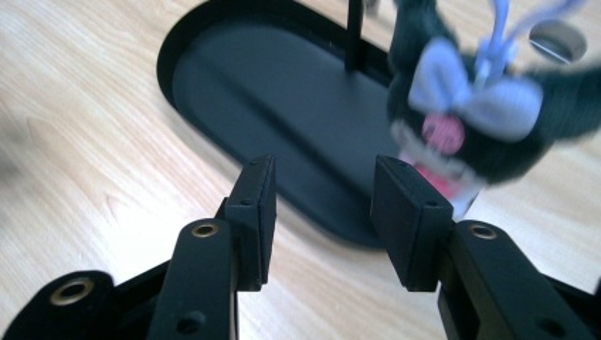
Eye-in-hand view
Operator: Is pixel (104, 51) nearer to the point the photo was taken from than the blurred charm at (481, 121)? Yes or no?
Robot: No
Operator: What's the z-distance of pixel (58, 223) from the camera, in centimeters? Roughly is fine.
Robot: 26 cm
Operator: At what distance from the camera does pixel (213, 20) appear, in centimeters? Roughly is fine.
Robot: 31 cm
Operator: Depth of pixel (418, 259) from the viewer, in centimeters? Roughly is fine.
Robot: 8 cm
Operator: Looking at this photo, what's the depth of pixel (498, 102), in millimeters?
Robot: 113 mm
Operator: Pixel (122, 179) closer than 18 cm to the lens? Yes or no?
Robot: No
